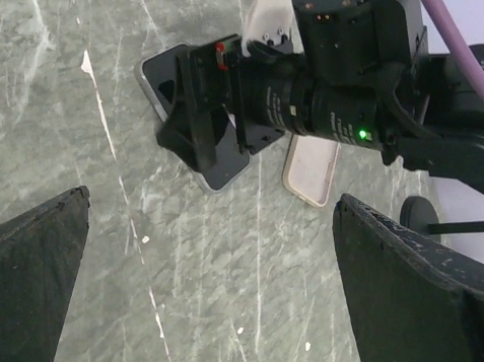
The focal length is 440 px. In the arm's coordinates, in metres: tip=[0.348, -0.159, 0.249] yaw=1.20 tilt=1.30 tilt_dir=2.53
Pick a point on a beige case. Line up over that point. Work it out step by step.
Beige case: pixel (310, 158)
Going straight down, the gripper lands at: (13, 248)
Gap right in the picture ≈ 0.332 m
Gap up in the picture ≈ 0.136 m
Picture right, in the arm's axes = (cos(yaw), sin(yaw)) = (cos(1.20), sin(1.20)) = (0.362, 0.932)
Picture up, in the arm's axes = (-sin(yaw), cos(yaw)) = (-0.932, 0.362)
Move = gap right × picture right + gap up × picture up = 0.332 × (0.362, 0.932) + 0.136 × (-0.932, 0.362) = (-0.007, 0.359) m
Target = tip + move = (0.348, -0.159) + (-0.007, 0.359) = (0.341, 0.200) m
Length of the move = √((-0.007)² + 0.359²) = 0.359 m
Lined up before moving (within 0.02 m)? 0.359 ≥ 0.02, so no
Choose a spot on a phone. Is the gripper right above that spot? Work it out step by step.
Phone: pixel (155, 77)
Going straight down, the gripper lands at: (13, 248)
Gap right in the picture ≈ 0.100 m
Gap up in the picture ≈ 0.169 m
Picture right, in the arm's axes = (cos(yaw), sin(yaw)) = (cos(1.20), sin(1.20)) = (0.362, 0.932)
Picture up, in the arm's axes = (-sin(yaw), cos(yaw)) = (-0.932, 0.362)
Move = gap right × picture right + gap up × picture up = 0.100 × (0.362, 0.932) + 0.169 × (-0.932, 0.362) = (-0.121, 0.154) m
Target = tip + move = (0.348, -0.159) + (-0.121, 0.154) = (0.227, -0.005) m
Length of the move = √((-0.121)² + 0.154²) = 0.196 m
Lined up (within 0.02 m)? 0.196 ≥ 0.02, so no
